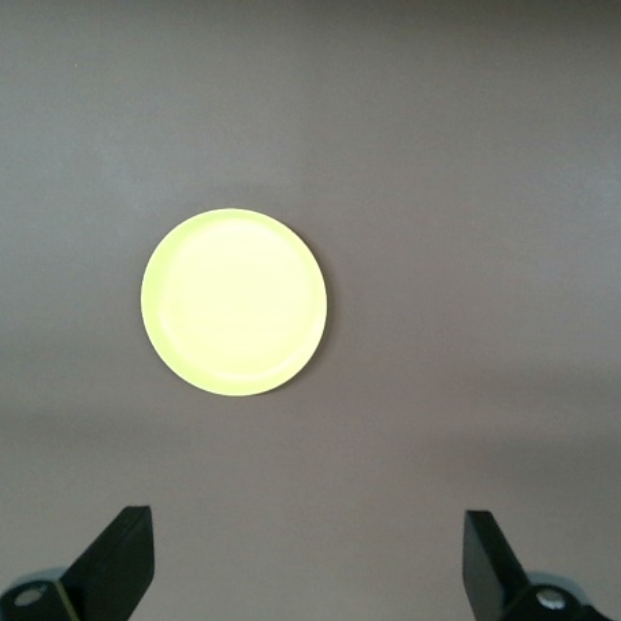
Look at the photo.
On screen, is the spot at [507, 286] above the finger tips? yes
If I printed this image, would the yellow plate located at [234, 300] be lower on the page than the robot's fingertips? no
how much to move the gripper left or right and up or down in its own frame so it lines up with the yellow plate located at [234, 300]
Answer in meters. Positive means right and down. [-0.102, -0.047]
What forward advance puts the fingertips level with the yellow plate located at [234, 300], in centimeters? 38.3
